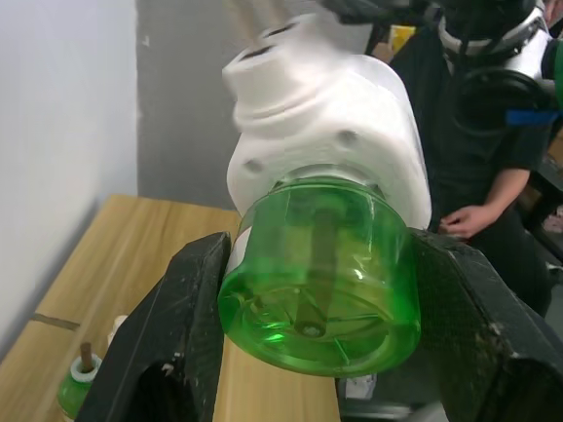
What's the camera's distance to the green bottle near (316,290) in cm? Digits only.
Answer: 7.6
Is the spot at pixel (466,327) nearer the camera than the spot at pixel (340,83), or is it the reverse?
Answer: spot at pixel (466,327)
distance the spot at pixel (466,327) and the green bottle near (316,290)
(in cm) Digits only.
Answer: 2.7
